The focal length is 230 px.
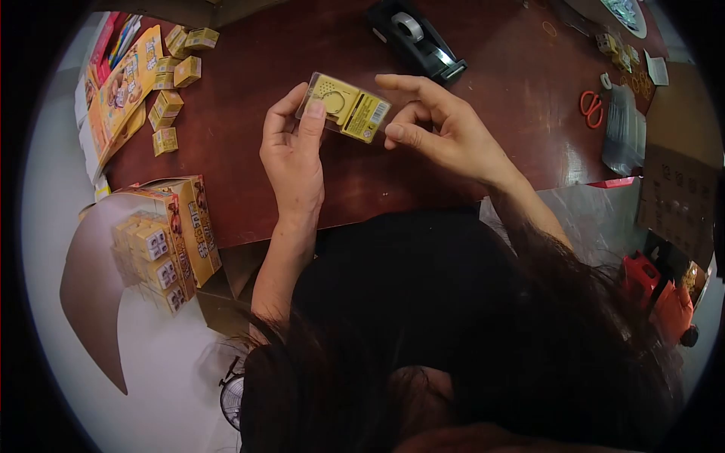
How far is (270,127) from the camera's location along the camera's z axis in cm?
20.5

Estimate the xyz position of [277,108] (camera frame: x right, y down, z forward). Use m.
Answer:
(-0.103, -0.120, 0.200)

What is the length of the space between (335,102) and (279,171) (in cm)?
8.8

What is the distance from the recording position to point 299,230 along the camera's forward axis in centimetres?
24.6

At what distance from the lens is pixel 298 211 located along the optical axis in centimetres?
23.0

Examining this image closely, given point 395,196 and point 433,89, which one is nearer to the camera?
point 433,89

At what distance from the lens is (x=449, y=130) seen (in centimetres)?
19.5

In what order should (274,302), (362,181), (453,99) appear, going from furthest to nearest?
1. (362,181)
2. (274,302)
3. (453,99)

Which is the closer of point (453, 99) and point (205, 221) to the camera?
point (453, 99)

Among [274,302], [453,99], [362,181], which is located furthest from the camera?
[362,181]

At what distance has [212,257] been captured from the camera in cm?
38.7

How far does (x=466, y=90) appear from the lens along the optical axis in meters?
0.29

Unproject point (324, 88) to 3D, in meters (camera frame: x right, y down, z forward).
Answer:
(-0.052, -0.133, 0.193)

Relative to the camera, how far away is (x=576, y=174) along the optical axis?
1.068 feet

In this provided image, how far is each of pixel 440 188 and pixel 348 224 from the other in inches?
6.54

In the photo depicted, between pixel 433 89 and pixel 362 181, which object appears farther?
pixel 362 181

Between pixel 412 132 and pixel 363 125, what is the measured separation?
0.05m

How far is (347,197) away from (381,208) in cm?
5.8

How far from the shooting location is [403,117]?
0.702 feet

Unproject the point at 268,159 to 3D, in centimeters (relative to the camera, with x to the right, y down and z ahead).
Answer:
(-11.1, -6.7, 21.1)

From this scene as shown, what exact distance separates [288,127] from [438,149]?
0.17 m

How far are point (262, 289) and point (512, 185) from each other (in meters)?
0.34

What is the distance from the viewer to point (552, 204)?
1015mm
